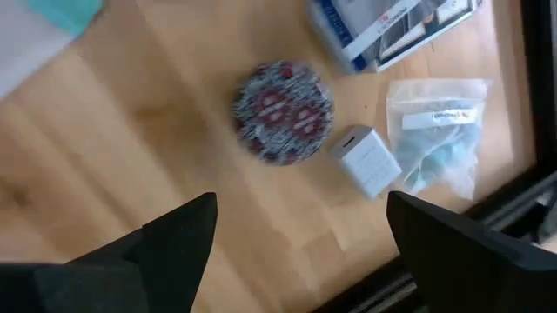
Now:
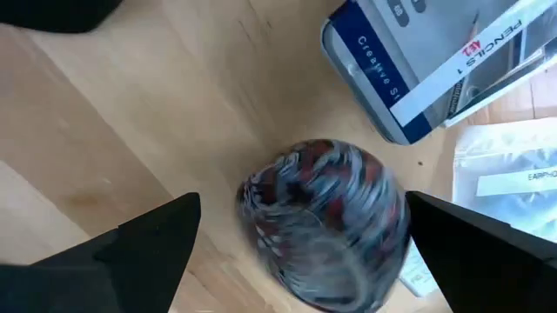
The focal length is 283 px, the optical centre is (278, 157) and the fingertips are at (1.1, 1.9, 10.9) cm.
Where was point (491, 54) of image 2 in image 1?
[393, 24]
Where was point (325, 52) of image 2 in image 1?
[306, 15]
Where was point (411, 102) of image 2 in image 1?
[354, 46]
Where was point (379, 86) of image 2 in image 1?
[338, 35]
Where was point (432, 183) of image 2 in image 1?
[374, 120]
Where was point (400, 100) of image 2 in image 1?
[348, 45]
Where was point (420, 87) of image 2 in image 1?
[359, 38]
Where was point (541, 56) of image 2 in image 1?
[423, 34]
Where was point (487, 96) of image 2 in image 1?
[398, 54]
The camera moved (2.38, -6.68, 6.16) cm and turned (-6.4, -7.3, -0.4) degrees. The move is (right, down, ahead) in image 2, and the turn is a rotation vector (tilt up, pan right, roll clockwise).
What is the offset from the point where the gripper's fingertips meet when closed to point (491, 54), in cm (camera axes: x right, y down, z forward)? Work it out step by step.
Match in image 1: (393, 24)
Lens distortion: small
With the camera's turn undone = (393, 24) rotated by (6.4, 7.3, 0.4) degrees = (448, -27)
Disparity in y = -27 - 54 = -81 px
Pixels from centre = -27 - 157 = -184 px
Depth = (focal length * move down - pixels from centre * move ahead) / disparity = (283 * (-6.68) - (-184) * 6.16) / (-81) = (-1890.44 - (-1133.44)) / (-81) = -757 / (-81) = 9.3 cm
Right of the camera ~ 7.1 cm
Down from the camera ~ -3.5 cm
Offset = (right, down, depth) - fingertips = (7.1, -3.5, 9.3) - (1.1, 1.9, 10.9) = (6.0, -5.4, -1.6) cm
Between the fingers? no
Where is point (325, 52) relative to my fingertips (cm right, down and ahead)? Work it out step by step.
Match in image 1: (306, 15)
Lens distortion: small
With the camera's turn undone = (306, 15) rotated by (6.4, 7.3, 0.4) degrees = (348, -31)
Disparity in y = -31 - 52 = -83 px
Pixels from centre = -31 - 157 = -188 px
Depth = (focal length * move down - pixels from centre * move ahead) / disparity = (283 * (-6.68) - (-188) * 6.16) / (-83) = (-1890.44 - (-1158.08)) / (-83) = -732.36 / (-83) = 8.8 cm
Right of the camera = (x - centre x) * depth / focal length = (325 - 278) * 8.8 / 283 = 1.5 cm
Down from the camera = (y - centre y) * depth / focal length = (52 - 157) * 8.8 / 283 = -3.3 cm
Offset = (right, down, depth) - fingertips = (1.5, -3.3, 8.8) - (1.1, 1.9, 10.9) = (0.4, -5.2, -2.1) cm
Between the fingers? no
